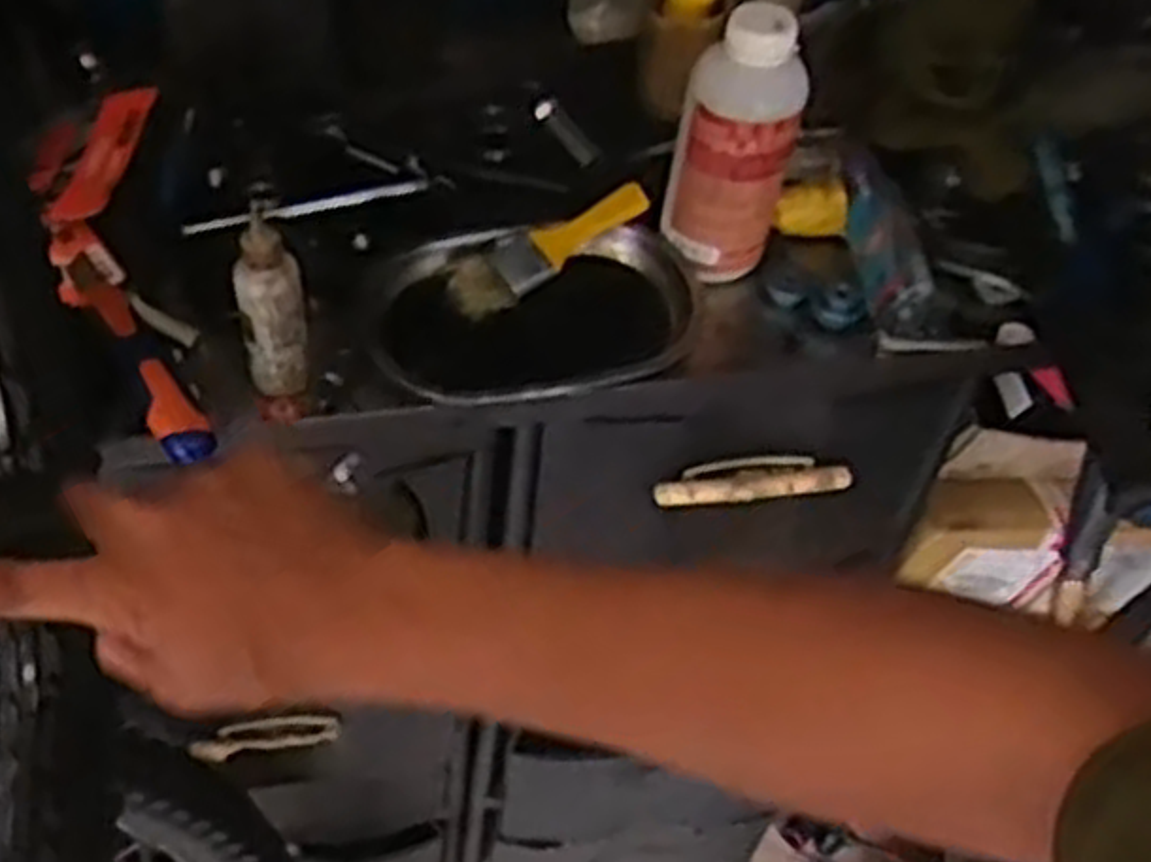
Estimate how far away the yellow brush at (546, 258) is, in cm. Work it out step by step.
Edges: (450, 302), (648, 198)
True size across the line of sight ≈ 15.2 cm
Size in pixels = √((648 - 450)² + (302 - 198)²) = 224 px
Focal length ≈ 1340 px
Distance from the camera = focal length · true size / size in pixels = 1340 · 15.2 / 224 = 90.9 cm
